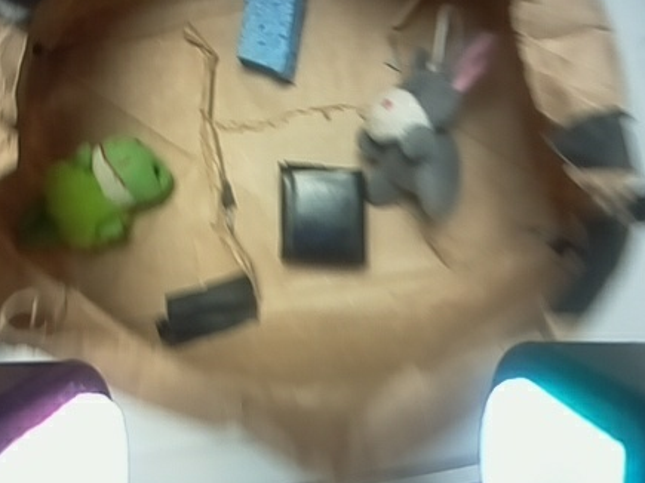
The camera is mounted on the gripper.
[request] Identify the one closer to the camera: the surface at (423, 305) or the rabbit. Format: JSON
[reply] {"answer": "rabbit"}
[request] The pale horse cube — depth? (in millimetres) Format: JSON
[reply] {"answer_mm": null}
